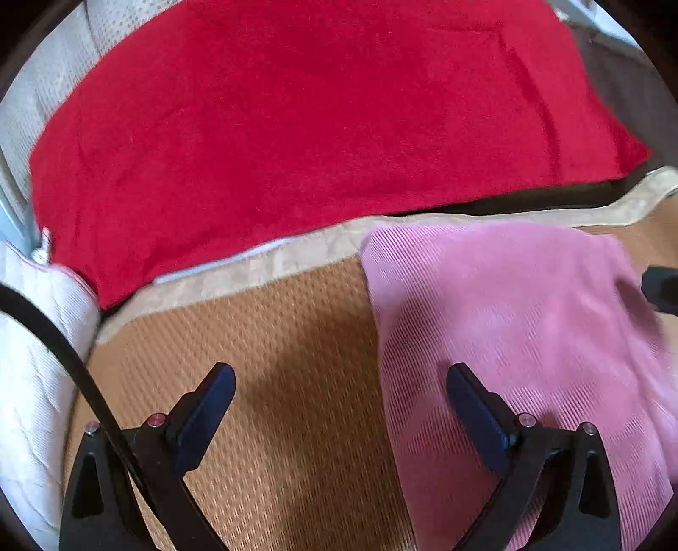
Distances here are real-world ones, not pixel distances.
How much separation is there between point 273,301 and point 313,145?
190 mm

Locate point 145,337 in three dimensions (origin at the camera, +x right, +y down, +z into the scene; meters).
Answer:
(-0.236, 0.056, 0.253)

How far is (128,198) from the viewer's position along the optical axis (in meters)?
0.286

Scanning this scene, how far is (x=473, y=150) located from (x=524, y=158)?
0.283ft

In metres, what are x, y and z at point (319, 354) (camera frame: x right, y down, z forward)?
(-0.014, 0.048, 0.195)

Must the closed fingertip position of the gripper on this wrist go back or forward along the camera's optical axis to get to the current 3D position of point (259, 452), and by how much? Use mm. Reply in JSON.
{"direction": "forward", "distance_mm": 26}

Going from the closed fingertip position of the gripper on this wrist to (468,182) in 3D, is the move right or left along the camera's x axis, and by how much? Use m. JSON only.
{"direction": "right", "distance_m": 0.162}

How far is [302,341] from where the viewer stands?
0.673ft

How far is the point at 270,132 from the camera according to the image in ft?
0.888

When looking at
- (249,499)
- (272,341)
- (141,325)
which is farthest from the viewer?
(141,325)

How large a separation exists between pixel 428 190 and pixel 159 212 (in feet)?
1.188

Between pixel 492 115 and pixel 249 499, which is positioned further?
pixel 492 115

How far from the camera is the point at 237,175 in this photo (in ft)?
0.940

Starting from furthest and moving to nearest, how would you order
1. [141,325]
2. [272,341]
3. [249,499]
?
[141,325] > [272,341] > [249,499]

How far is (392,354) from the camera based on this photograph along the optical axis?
0.143m

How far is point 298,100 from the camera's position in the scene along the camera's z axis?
255 millimetres

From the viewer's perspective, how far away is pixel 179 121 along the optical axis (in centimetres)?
25.6

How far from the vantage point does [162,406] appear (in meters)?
0.193

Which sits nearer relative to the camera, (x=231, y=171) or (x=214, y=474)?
(x=214, y=474)

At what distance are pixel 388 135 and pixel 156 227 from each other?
335 millimetres

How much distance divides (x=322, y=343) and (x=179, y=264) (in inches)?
9.81

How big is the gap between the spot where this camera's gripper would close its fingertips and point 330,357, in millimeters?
63

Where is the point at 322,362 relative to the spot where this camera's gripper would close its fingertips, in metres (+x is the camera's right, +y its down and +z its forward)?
(-0.011, 0.018, 0.060)

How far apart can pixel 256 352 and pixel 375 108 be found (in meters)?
0.300

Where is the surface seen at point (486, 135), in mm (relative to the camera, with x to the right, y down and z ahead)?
(192, -202, 253)

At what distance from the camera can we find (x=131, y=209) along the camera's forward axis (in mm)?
290
